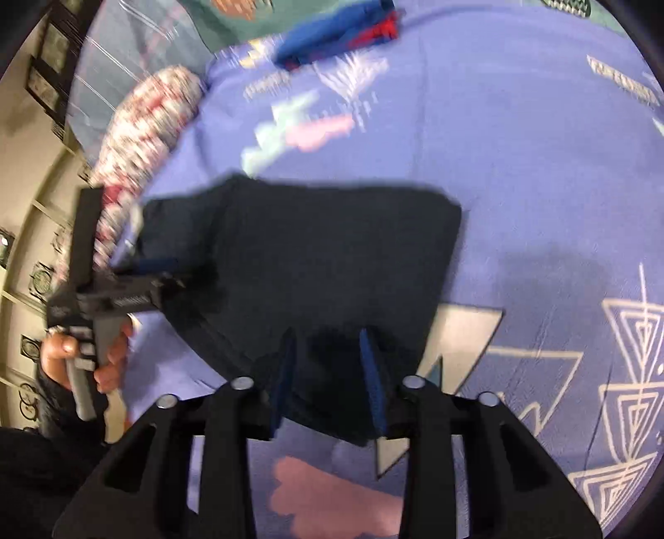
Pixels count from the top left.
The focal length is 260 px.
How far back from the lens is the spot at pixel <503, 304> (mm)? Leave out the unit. 122
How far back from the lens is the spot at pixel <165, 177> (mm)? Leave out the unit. 473
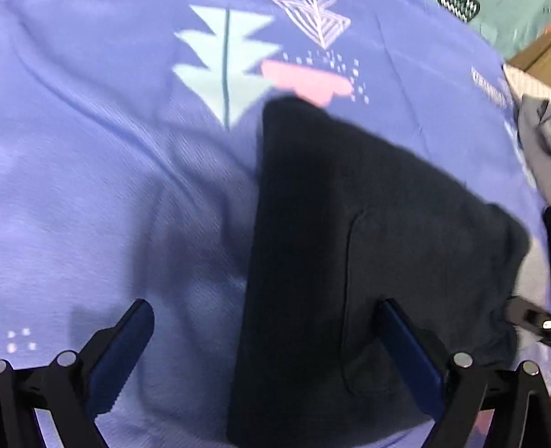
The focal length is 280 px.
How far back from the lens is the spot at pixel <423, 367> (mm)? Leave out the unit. 70
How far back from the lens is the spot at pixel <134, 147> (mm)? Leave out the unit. 155
